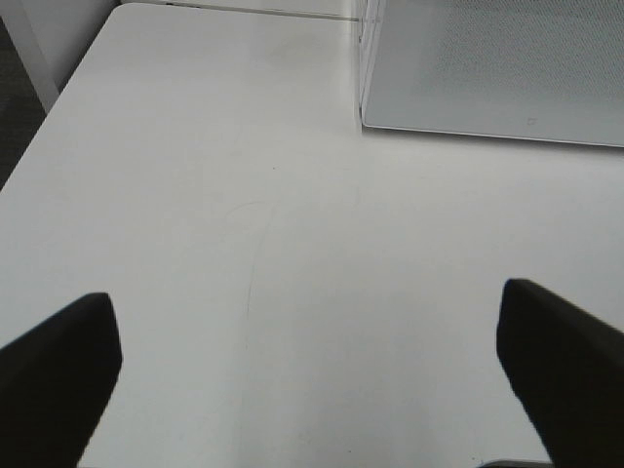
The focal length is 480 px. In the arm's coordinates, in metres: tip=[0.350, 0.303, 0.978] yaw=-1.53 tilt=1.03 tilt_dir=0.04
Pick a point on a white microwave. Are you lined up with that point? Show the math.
White microwave: at (510, 68)
Going straight down, the gripper lands: below the image
Error right in the image ≈ 0.203 m
Error up in the image ≈ 0.358 m
Image right, in the arm's axes = (cos(yaw), sin(yaw)) = (cos(-1.53), sin(-1.53)) = (0.041, -0.999)
Image up, in the arm's axes = (-sin(yaw), cos(yaw)) = (0.999, 0.041)
Move = error right * image right + error up * image up = 0.203 * (0.041, -0.999) + 0.358 * (0.999, 0.041) = (0.366, -0.188) m
Goal = tip + move = (0.350, 0.303) + (0.366, -0.188) = (0.716, 0.115) m
Length of the move = sqrt(0.366^2 + (-0.188)^2) = 0.411 m
Lined up (within 0.02 m)? 0.411 >= 0.02, so no
